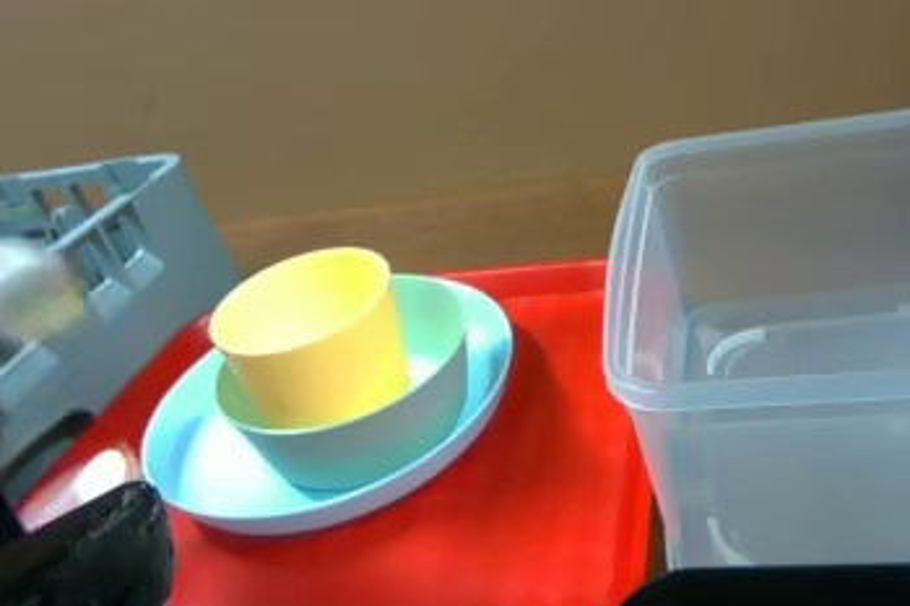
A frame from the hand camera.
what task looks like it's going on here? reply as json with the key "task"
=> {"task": "stacking or clearing dishes on a tray"}
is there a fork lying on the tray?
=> no, there's no fork there
How far does the hand have to reach forward to get level with the pale green bowl at (x=414, y=412), in m?
=> 0.213 m
Determine the left-right offset of the yellow cup at (x=310, y=336) from the fingertips. Give it in m.
=> Left by 0.109 m
How far must the jaws travel forward to reach the level of the yellow cup at (x=310, y=336), in m?
=> 0.220 m
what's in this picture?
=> some pastel dishes are stacked on a red tray, with a clear plastic bin on the right and a grey crate on the left.
